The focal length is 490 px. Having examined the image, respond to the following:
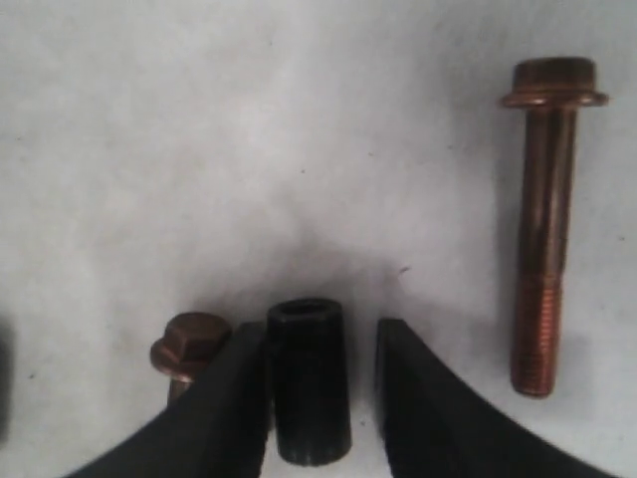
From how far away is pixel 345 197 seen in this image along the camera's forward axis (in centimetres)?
12.4

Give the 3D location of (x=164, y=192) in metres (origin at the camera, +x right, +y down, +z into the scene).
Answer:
(-0.040, -0.007, 0.128)

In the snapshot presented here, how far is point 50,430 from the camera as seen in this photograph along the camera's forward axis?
0.14 m

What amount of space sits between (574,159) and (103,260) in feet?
0.39

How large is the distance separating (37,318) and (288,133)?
85 millimetres

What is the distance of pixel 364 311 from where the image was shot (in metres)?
0.13

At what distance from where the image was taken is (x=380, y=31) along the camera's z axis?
0.12m

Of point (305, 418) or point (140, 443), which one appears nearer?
point (140, 443)

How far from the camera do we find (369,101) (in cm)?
12.1

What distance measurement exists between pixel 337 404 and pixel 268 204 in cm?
5.1

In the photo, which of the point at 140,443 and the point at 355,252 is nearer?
the point at 140,443

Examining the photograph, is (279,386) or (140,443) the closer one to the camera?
(140,443)

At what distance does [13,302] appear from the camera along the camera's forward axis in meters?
0.14

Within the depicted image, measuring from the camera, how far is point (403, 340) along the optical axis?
10.2 cm

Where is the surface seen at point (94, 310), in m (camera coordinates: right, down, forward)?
(-0.061, 0.025, 0.134)

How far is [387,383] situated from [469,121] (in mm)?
64

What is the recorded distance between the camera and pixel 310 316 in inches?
4.22
